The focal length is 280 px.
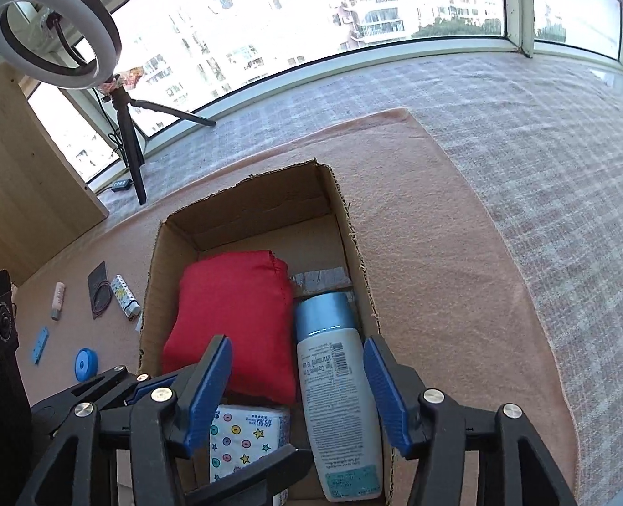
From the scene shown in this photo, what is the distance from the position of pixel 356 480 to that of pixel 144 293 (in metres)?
0.296

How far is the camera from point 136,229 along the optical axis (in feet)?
1.193

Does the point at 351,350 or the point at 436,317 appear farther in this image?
the point at 436,317

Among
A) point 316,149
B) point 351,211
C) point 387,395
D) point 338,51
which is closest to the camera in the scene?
point 387,395

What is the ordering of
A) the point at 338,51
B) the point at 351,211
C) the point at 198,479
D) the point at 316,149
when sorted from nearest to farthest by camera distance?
the point at 198,479 < the point at 351,211 < the point at 316,149 < the point at 338,51

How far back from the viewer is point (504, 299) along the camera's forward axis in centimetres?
18.2

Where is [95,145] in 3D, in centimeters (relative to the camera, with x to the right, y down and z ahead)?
(-45.7, -24.0, 44.3)

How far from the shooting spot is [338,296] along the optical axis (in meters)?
0.194

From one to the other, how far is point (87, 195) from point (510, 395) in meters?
0.632

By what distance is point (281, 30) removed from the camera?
378 mm

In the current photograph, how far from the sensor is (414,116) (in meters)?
0.310

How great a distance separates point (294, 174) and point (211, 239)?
11.1 centimetres

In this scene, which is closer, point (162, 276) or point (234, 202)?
point (162, 276)

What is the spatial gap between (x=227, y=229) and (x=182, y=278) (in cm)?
7.0

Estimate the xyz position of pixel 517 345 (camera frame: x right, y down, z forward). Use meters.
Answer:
(0.155, 0.066, 0.162)

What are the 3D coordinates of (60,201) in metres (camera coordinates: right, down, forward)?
(-0.474, -0.108, 0.372)

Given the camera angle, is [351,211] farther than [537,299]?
Yes

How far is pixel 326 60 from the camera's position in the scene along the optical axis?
1.436ft

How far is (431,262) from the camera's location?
0.711 feet

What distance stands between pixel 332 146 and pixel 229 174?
5.48 inches

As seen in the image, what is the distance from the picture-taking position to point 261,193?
24.2 centimetres

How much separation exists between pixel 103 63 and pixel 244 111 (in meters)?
0.268

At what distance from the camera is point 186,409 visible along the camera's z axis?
0.066 m
